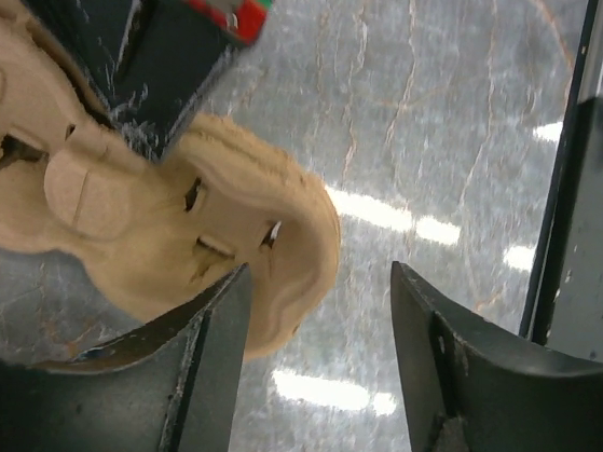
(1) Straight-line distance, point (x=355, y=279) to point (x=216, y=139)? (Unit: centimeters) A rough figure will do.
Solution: Looks like 16 centimeters.
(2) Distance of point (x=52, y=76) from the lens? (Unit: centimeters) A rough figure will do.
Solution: It's about 17 centimeters away.
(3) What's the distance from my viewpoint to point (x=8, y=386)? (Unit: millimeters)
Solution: I'd estimate 42 millimeters.
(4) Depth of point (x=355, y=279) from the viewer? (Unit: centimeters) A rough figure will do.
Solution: Estimated at 29 centimeters.
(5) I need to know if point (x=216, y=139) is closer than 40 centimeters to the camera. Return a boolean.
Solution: True
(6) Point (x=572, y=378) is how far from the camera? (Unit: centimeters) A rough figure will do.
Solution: Estimated at 4 centimeters.
